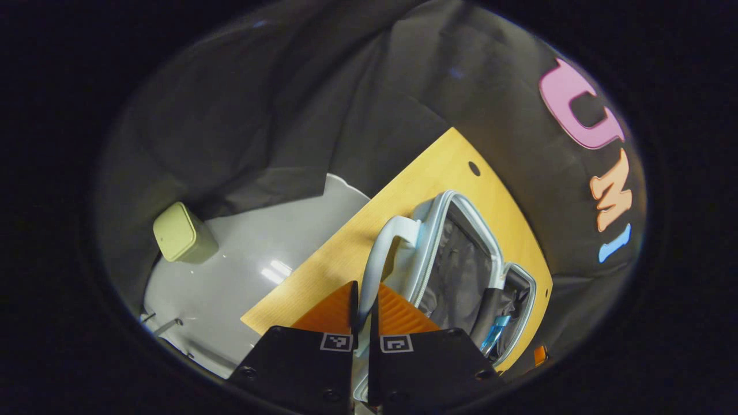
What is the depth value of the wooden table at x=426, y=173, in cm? 37.2 cm.
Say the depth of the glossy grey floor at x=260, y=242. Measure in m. 0.851 m.
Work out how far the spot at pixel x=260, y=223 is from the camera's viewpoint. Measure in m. 0.884 m.
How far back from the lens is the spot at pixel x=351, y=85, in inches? 19.5 in.
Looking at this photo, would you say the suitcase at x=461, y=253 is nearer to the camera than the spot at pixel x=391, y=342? No.
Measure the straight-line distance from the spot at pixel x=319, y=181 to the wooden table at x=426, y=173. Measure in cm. 68.4 cm.
